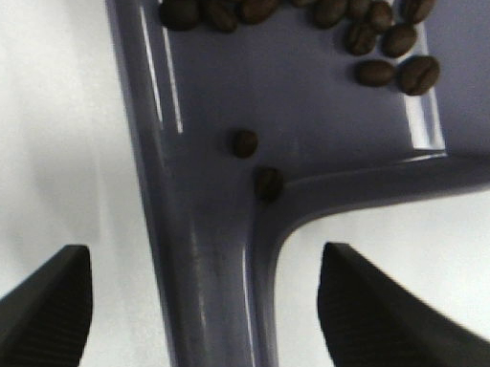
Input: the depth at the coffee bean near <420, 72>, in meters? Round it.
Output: 0.13 m
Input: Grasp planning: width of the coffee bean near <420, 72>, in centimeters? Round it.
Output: 1 cm
